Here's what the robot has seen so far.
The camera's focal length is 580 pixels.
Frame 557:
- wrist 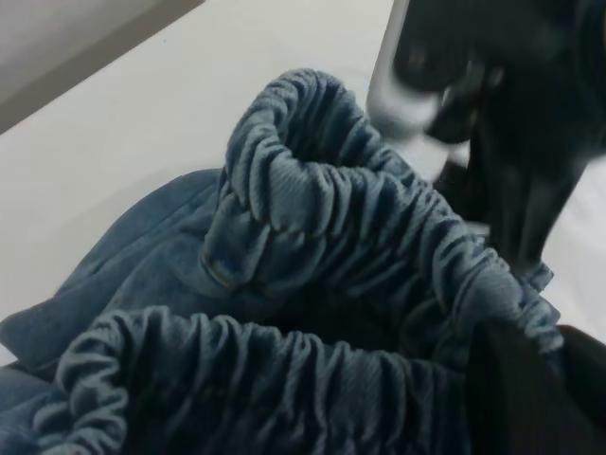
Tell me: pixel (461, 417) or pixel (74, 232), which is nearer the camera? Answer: pixel (461, 417)
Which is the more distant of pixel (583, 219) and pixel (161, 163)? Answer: pixel (583, 219)
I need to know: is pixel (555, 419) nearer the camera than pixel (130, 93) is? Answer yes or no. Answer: yes
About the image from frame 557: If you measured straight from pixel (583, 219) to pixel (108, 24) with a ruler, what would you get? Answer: 39.2 centimetres
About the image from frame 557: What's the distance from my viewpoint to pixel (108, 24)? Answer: 43.5 centimetres
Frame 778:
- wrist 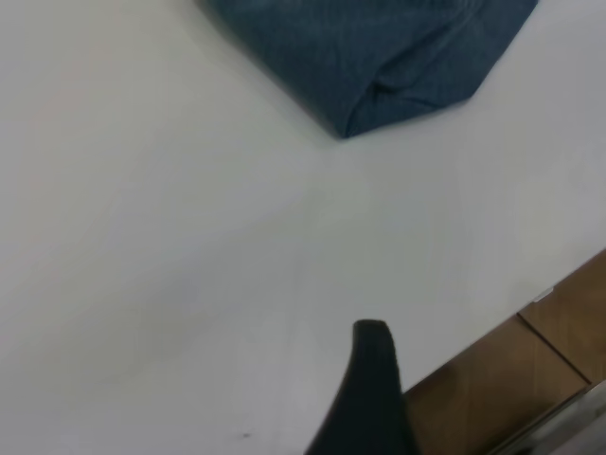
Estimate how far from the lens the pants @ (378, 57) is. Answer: 46.4 centimetres
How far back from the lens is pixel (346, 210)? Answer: 45.8 centimetres
